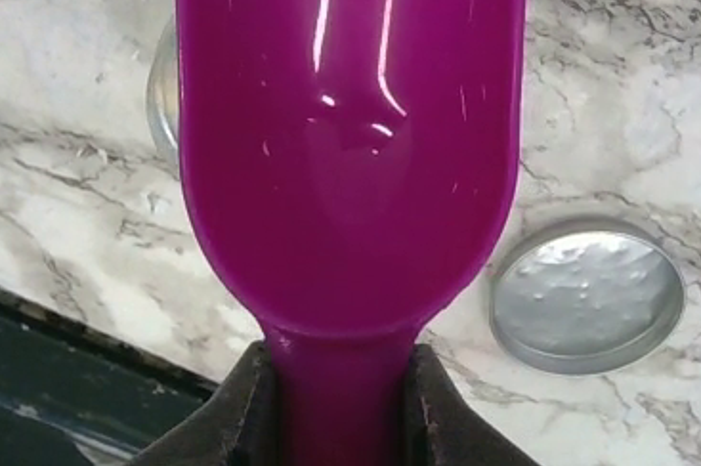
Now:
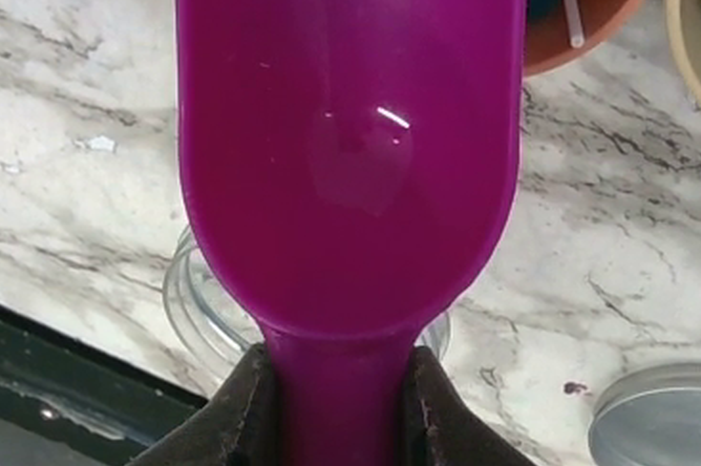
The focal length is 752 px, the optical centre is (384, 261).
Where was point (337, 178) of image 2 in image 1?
moved
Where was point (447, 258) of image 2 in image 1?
moved
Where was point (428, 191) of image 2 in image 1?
moved
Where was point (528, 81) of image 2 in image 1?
out of view
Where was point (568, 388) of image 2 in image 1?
hidden
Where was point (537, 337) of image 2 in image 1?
hidden
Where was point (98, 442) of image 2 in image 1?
out of view
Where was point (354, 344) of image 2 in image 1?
moved
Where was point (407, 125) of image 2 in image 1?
moved
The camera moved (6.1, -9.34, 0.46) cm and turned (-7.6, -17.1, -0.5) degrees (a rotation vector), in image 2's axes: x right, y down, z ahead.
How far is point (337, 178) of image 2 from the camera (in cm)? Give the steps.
Same point in image 1: it moved, so can't triangulate
Depth by eye ≈ 12.4 cm
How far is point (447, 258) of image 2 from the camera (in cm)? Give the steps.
Same point in image 1: it moved, so can't triangulate
Depth by eye ≈ 12.6 cm
